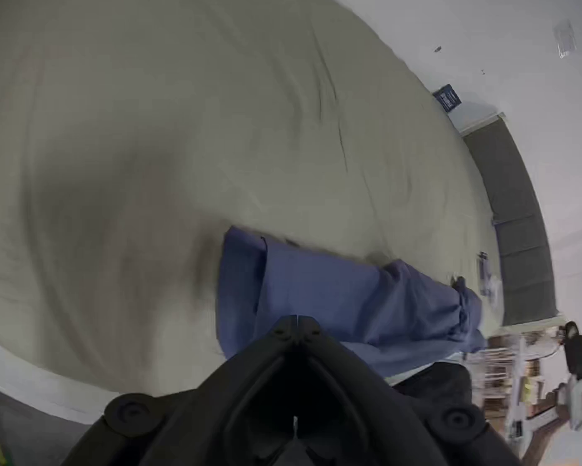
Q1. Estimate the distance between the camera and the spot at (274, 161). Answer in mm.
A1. I'd say 215mm.

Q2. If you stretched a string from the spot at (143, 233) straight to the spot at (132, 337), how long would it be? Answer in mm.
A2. The distance is about 69mm.

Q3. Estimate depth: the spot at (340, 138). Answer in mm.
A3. 287mm, roughly.

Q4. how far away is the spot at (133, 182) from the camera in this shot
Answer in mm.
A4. Close to 141mm.

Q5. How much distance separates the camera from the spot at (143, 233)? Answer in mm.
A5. 139mm from the camera.

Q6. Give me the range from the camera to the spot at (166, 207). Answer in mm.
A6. It's about 152mm away.

